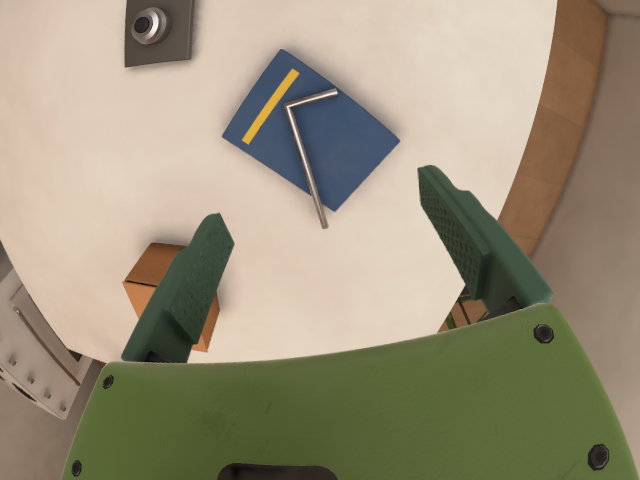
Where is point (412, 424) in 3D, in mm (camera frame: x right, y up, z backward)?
(13, -27, -34)

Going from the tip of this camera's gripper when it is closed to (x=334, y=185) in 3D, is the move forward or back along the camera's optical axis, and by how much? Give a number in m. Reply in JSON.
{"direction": "forward", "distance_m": 0.216}

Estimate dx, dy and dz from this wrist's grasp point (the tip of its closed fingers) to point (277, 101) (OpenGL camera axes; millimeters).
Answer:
(-48, 142, -153)

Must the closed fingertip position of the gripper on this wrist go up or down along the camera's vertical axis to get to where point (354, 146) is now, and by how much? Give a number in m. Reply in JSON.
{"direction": "up", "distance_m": 0.096}

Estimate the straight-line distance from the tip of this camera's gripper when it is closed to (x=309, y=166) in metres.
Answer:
0.206

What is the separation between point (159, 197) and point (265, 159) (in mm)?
193

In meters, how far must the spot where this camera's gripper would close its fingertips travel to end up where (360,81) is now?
0.242

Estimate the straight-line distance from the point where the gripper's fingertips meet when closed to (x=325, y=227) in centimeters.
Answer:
24.1

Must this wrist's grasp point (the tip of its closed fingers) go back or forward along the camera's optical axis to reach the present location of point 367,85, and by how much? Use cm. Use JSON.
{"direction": "forward", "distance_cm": 16.3}

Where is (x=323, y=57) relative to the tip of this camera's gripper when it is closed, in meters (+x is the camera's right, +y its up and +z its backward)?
(0.005, 0.198, -0.144)

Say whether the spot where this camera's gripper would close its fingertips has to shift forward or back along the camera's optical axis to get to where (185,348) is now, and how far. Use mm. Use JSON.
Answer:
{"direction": "back", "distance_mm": 47}

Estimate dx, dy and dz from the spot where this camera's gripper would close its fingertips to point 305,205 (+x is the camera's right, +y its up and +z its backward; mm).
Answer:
(-20, 33, -260)

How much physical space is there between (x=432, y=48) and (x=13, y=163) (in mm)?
782

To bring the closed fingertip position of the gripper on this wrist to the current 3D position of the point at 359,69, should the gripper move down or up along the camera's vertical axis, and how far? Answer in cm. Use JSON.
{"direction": "up", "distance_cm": 18.7}

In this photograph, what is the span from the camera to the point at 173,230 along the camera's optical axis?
16.88 inches

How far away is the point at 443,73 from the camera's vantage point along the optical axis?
293mm

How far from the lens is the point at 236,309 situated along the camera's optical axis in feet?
1.756

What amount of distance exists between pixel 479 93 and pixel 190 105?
38.1 cm

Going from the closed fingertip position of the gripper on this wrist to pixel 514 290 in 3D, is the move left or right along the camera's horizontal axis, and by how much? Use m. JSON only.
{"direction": "right", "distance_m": 0.052}

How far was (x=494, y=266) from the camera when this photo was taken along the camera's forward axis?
7.3 cm
